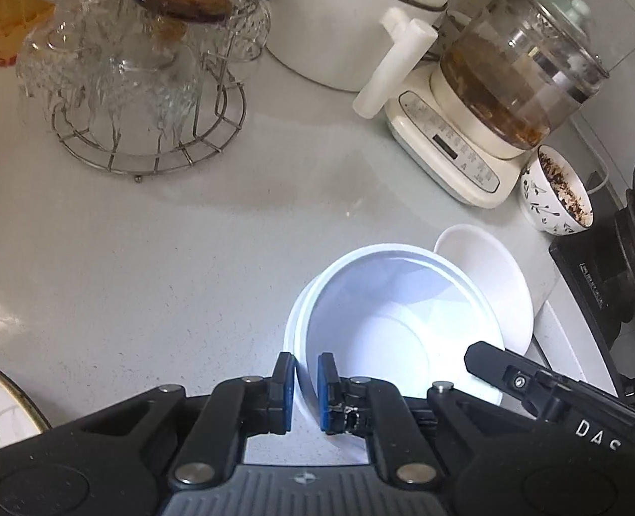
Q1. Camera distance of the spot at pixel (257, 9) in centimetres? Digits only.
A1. 24.6

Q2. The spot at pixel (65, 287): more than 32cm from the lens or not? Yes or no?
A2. no

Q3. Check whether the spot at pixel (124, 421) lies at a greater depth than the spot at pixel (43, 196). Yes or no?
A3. no

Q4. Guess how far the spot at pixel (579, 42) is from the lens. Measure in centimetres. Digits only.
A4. 25.5

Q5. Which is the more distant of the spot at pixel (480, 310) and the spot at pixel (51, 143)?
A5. spot at pixel (51, 143)

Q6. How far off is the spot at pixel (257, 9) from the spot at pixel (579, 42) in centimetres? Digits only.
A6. 30.4

